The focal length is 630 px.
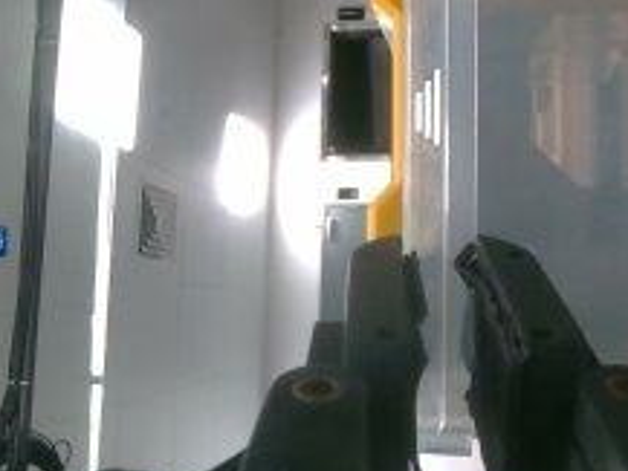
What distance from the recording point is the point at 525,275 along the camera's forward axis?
9.7 cm

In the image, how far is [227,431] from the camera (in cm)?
379.7

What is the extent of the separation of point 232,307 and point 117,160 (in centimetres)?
129.7

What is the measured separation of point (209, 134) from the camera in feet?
12.164

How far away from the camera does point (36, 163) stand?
1653mm

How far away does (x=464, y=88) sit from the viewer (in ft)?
0.368

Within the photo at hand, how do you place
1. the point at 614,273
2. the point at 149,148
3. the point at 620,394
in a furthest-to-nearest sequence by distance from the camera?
the point at 149,148, the point at 614,273, the point at 620,394

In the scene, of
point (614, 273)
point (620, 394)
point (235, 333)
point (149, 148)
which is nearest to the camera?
point (620, 394)

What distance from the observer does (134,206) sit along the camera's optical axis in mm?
3043

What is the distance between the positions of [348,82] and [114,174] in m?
1.813

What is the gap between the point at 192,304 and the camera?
3.482 m

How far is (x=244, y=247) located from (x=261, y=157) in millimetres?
668

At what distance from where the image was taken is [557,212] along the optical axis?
174mm

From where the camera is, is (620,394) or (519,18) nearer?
(620,394)

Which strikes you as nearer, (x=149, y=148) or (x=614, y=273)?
(x=614, y=273)

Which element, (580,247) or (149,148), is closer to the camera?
(580,247)

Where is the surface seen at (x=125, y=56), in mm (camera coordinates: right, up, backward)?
(-830, 800, -2914)

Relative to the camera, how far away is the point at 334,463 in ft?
0.200

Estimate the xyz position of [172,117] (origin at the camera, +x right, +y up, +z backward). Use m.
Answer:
(-0.724, 0.613, -3.357)

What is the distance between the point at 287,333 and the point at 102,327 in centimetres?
169.5

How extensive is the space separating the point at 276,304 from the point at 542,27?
4137 mm

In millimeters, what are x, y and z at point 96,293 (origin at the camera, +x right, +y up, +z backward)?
(-893, -243, -2699)

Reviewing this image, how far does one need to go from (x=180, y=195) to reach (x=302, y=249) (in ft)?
3.645
